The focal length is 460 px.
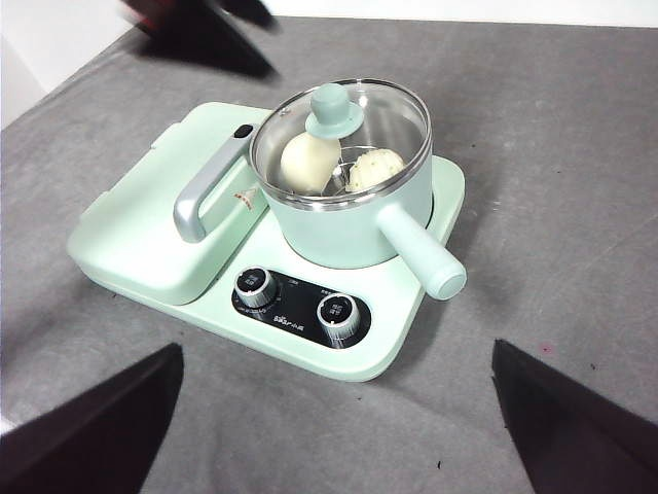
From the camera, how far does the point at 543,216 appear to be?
482 millimetres

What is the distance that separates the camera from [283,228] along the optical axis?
0.435m

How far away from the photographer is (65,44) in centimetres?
125.9

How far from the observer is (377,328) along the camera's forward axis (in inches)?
14.80

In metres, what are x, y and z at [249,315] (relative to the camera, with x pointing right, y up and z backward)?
(-0.077, -0.061, -0.405)

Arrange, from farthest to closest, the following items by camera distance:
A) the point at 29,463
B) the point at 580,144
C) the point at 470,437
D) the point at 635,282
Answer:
the point at 580,144 → the point at 635,282 → the point at 470,437 → the point at 29,463

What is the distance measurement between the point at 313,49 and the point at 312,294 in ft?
1.787

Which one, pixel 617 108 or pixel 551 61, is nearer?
pixel 617 108

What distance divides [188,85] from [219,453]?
62.8 cm

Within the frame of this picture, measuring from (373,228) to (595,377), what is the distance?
0.700ft

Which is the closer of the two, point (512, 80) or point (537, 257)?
point (537, 257)

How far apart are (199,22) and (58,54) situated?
1310 mm

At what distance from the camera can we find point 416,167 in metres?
0.366

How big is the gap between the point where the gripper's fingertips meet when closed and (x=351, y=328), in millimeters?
248

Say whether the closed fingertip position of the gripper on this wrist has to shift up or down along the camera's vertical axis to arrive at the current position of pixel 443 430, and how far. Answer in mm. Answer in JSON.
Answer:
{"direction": "down", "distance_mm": 118}

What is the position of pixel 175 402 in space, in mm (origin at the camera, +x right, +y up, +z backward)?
(-41, -40, -119)

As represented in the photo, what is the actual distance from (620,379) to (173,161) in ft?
1.566

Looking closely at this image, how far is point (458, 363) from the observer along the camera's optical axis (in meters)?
0.402

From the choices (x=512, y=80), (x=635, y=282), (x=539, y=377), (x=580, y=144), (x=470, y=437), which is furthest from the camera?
(x=512, y=80)

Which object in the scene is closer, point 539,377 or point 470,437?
point 539,377

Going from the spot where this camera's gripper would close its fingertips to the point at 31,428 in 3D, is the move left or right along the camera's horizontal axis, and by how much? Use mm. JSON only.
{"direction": "left", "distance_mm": 54}

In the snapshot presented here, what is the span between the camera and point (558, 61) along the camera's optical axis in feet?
2.095

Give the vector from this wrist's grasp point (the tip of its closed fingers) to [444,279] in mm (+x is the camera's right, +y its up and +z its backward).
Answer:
(73, 6, -195)

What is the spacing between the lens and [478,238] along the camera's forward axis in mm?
481

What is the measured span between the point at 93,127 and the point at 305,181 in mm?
531

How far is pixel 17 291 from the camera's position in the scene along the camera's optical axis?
0.563 meters

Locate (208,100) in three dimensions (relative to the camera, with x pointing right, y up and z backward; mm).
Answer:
(-211, 237, -760)
